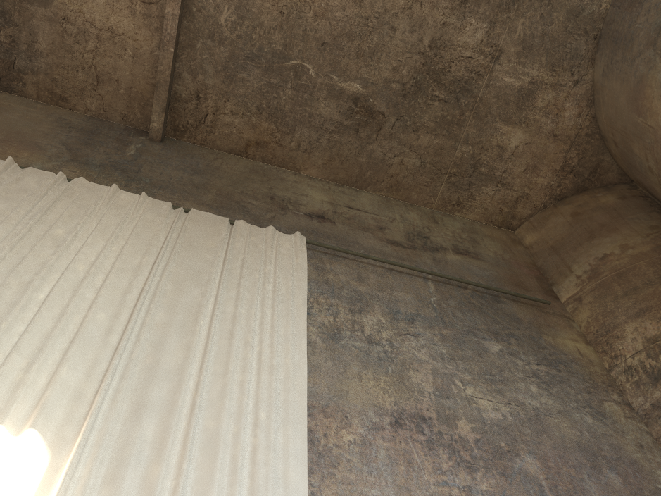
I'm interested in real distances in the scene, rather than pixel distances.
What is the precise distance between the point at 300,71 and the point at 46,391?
7012 mm

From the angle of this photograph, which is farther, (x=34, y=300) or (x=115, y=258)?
(x=115, y=258)

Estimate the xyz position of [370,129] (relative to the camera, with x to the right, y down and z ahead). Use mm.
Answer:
(653, -1908, 10496)

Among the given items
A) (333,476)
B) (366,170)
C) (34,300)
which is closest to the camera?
(333,476)

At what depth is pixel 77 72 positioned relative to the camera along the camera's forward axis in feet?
32.6

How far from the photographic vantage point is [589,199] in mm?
10804

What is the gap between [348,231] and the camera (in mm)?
9141

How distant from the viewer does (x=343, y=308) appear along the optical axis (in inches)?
278

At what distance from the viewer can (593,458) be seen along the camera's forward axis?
19.3ft

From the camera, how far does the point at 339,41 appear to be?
32.5 feet

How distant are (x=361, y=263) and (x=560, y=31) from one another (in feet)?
16.1

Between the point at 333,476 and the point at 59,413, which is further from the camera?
the point at 333,476

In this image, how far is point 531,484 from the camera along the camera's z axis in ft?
17.2

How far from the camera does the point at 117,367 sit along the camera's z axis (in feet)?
15.8

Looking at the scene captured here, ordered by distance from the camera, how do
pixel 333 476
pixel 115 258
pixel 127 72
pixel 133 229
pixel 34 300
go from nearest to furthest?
pixel 333 476 → pixel 34 300 → pixel 115 258 → pixel 133 229 → pixel 127 72

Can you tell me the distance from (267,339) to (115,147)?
16.4 ft

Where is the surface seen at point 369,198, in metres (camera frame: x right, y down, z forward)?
(0.65, -0.82, 10.68)

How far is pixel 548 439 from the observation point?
5.94m

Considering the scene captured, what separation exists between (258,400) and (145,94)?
6729 mm

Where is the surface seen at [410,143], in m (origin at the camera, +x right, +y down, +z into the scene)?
(1.33, -1.71, 10.63)

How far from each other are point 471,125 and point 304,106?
8.99ft

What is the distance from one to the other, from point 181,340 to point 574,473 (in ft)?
12.5

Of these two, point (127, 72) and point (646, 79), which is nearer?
point (646, 79)
